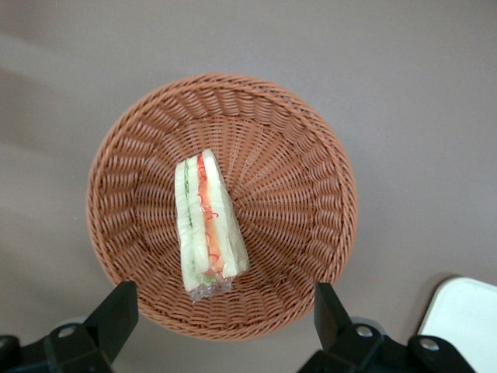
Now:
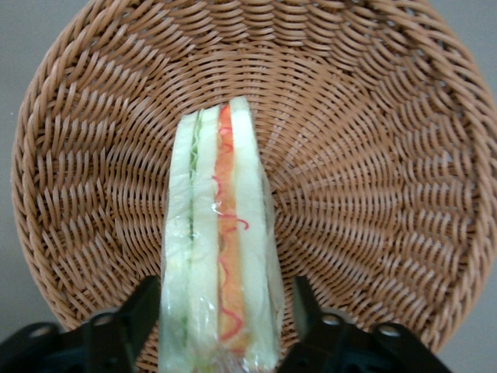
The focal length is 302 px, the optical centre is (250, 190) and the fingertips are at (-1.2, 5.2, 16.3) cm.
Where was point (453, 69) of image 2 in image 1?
[311, 122]
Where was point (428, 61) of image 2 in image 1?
[299, 118]
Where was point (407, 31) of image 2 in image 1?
[284, 107]
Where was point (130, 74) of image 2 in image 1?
[144, 145]
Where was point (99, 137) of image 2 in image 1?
[129, 183]
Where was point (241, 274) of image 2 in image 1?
[216, 237]
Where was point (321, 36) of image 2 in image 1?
[246, 110]
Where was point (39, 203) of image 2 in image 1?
[102, 225]
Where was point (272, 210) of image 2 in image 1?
[232, 207]
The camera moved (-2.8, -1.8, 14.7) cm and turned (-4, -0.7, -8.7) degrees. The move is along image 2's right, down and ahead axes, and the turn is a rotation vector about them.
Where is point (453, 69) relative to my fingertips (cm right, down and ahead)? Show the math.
In image 1: (311, 122)
Lens distortion: small
With the camera's turn undone = (311, 122) rotated by (4, 0.7, 8.7) degrees = (327, 110)
Parallax in x = 327 - 453 = -126 px
Pixels from centre = 327 - 250 = 77 px
Depth = (focal length * move right - pixels from centre * move ahead) / parallax = (302 * (-2.8) - 77 * 14.7) / (-126) = (-845.6 - 1131.9) / (-126) = -1977.5 / (-126) = 15.7 cm
Right of the camera = (x - centre x) * depth / focal length = (453 - 250) * 15.7 / 302 = 10.6 cm
Down from the camera = (y - centre y) * depth / focal length = (69 - 190) * 15.7 / 302 = -6.3 cm
From the fingertips = (right, down, depth) - fingertips = (10.6, -6.3, 15.7) - (-1.2, 5.2, 16.3) = (11.8, -11.5, -0.6) cm
Would the fingertips close on that exact spot? no
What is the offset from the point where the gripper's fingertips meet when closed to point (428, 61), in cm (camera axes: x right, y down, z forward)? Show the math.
In image 1: (299, 118)
Lens distortion: small
With the camera's turn undone = (299, 118) rotated by (4, 0.7, 8.7) degrees = (316, 104)
Parallax in x = 316 - 428 = -112 px
Pixels from centre = 316 - 250 = 66 px
Depth = (focal length * move right - pixels from centre * move ahead) / parallax = (302 * (-2.8) - 66 * 14.7) / (-112) = (-845.6 - 970.2) / (-112) = -1815.8 / (-112) = 16.2 cm
Right of the camera = (x - centre x) * depth / focal length = (428 - 250) * 16.2 / 302 = 9.5 cm
Down from the camera = (y - centre y) * depth / focal length = (61 - 190) * 16.2 / 302 = -6.9 cm
From the fingertips = (right, down, depth) - fingertips = (9.5, -6.9, 16.2) - (-1.2, 5.2, 16.3) = (10.7, -12.1, -0.1) cm
Would the fingertips close on that exact spot? no
